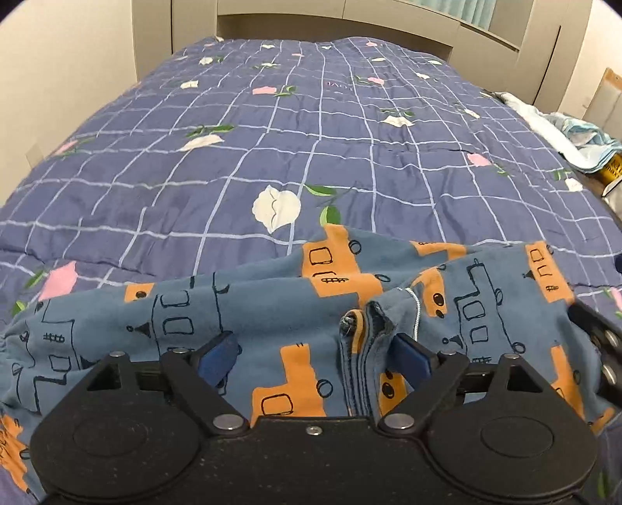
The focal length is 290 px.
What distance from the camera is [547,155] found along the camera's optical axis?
1.309 feet

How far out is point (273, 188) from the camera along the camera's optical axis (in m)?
0.247

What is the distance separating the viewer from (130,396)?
0.199ft

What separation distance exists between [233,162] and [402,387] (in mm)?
250

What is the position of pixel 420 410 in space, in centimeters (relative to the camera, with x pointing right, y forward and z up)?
(2.6, 6.3, -3.5)

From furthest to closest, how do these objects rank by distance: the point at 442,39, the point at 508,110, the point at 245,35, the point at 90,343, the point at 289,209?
the point at 245,35, the point at 442,39, the point at 508,110, the point at 289,209, the point at 90,343

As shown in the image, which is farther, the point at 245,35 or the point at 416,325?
the point at 245,35

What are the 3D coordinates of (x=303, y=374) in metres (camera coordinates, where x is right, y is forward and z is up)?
(-0.006, 0.147, -0.056)

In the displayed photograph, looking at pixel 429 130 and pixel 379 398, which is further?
pixel 429 130

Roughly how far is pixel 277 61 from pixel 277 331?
0.724m

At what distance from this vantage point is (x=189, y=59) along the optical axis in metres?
0.618

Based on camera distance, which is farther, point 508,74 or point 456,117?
point 508,74

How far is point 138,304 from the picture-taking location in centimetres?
13.7

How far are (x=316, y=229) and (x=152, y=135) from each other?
0.875 ft

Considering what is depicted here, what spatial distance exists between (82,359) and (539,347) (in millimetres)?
275

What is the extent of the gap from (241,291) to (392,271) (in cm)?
10.3

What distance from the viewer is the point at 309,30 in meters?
1.264

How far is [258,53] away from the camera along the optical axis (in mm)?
663

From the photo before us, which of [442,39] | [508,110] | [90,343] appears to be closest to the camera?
[90,343]

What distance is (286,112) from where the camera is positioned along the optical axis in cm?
36.8

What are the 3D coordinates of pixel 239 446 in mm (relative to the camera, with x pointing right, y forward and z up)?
(-16, 51, -37)

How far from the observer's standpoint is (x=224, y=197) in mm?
236

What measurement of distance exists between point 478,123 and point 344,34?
135.9 centimetres
